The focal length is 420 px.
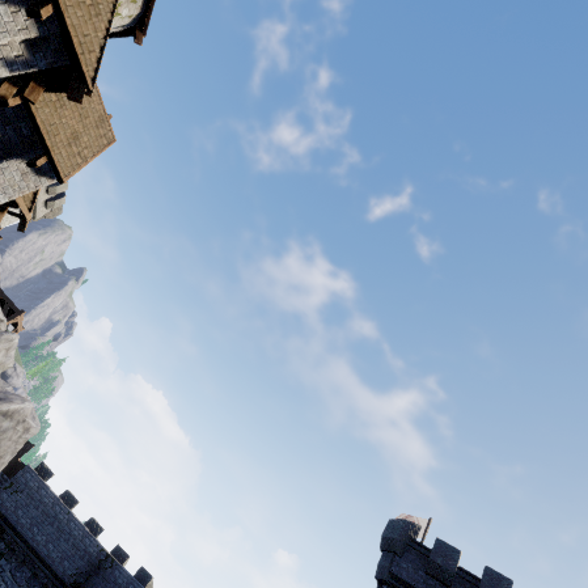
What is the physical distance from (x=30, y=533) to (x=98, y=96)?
27991 millimetres

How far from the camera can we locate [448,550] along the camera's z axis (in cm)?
2379

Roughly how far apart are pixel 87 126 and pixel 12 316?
24.0m

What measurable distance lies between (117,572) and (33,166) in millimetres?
28215

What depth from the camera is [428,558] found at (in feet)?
77.7

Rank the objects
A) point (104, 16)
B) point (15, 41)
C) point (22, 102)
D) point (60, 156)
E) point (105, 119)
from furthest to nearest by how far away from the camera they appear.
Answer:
point (105, 119) → point (60, 156) → point (22, 102) → point (104, 16) → point (15, 41)

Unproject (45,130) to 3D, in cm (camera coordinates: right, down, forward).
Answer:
(-665, -447, 1096)

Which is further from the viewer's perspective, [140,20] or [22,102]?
[140,20]

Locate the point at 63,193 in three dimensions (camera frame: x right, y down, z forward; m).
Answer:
(-22.61, -10.26, 40.80)

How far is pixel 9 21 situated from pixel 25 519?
3078 centimetres

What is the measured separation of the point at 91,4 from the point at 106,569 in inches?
1279

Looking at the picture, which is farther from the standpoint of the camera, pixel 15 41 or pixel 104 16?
pixel 104 16

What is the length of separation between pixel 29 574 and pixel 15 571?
843 millimetres

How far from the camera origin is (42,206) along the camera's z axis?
132 feet

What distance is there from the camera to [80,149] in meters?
12.5

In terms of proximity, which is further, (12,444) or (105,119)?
(105,119)

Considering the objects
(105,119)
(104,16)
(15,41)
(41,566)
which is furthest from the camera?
(41,566)

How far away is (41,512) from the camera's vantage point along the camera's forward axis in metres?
28.9

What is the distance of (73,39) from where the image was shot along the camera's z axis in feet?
26.4

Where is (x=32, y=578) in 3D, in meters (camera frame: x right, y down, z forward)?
(-16.19, 17.27, 27.94)

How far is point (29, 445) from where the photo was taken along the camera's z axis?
30144mm

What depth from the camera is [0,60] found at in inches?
301

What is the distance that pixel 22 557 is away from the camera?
28137mm
